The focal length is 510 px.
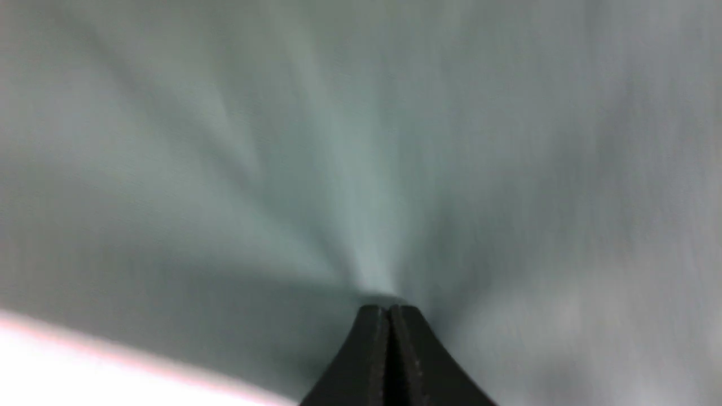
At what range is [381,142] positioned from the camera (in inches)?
4.70

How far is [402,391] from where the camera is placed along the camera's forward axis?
0.299ft

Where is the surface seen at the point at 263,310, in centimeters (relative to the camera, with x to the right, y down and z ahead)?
(-2.7, 2.4, 12.5)

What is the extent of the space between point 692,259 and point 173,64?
0.420ft

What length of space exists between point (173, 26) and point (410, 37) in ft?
0.181

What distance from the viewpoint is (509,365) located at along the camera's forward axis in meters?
0.123

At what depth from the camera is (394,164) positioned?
120mm

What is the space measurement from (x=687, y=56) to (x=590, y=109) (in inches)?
0.90

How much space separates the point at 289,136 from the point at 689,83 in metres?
0.090

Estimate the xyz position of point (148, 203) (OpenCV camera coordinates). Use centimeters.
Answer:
(-5.4, -0.2, 12.4)

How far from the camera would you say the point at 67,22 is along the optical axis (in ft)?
0.398

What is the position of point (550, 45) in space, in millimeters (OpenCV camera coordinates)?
(39, -37, 113)

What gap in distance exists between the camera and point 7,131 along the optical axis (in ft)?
0.411

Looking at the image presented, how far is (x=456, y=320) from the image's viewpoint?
123 millimetres

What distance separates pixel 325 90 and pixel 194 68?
0.031 metres

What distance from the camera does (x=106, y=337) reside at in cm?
13.0

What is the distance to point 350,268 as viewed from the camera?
12.3cm

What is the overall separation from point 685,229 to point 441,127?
5.9cm
